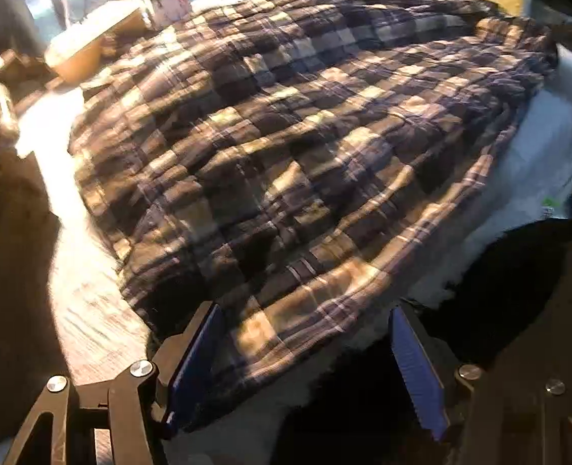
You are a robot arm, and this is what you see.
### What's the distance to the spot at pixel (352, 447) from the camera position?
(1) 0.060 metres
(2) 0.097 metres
2

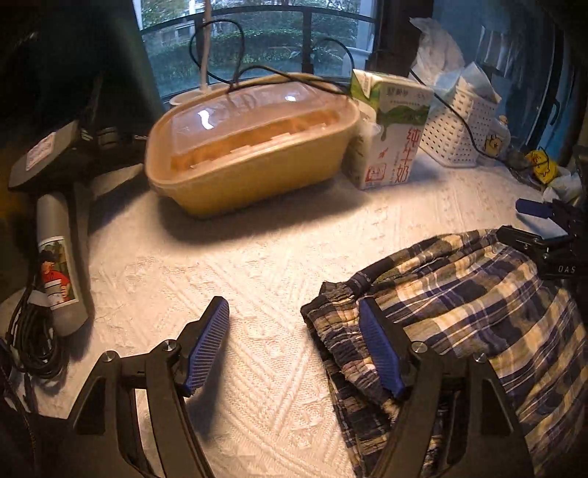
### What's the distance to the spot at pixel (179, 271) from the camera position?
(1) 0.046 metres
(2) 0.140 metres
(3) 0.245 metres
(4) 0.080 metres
2

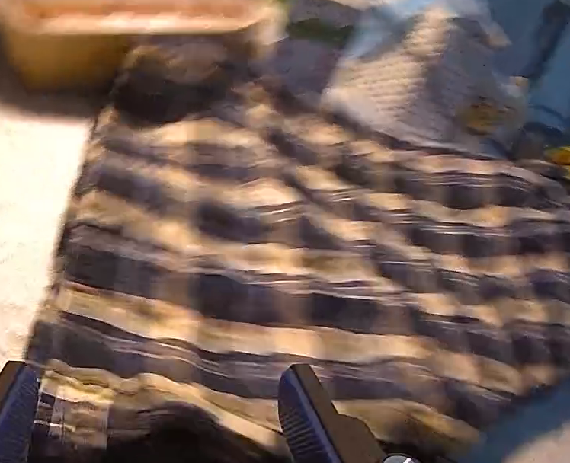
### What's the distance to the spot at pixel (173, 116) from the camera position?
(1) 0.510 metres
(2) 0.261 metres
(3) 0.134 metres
2

